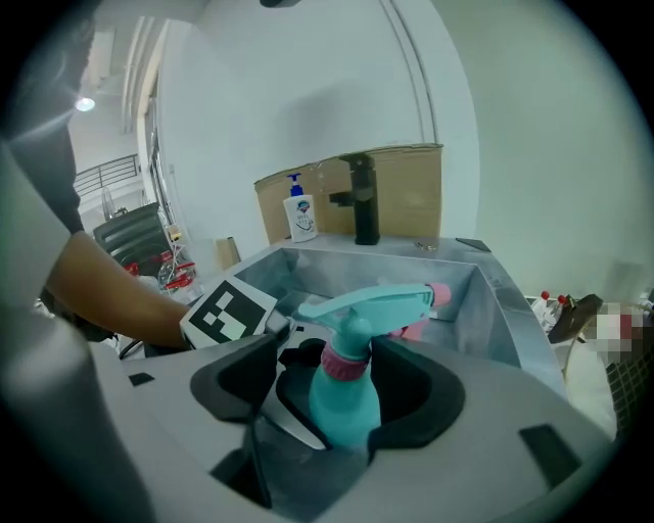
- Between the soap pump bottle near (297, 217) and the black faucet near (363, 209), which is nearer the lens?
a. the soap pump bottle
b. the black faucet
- b
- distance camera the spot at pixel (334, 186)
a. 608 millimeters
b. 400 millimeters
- b
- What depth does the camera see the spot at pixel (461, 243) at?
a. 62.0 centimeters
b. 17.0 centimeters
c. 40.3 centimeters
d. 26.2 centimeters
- d
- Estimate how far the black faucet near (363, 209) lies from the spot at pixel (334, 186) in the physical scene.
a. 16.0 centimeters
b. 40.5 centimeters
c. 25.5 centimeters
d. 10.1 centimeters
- a
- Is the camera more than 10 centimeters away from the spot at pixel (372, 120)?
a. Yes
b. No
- a
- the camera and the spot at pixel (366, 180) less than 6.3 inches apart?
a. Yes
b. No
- b
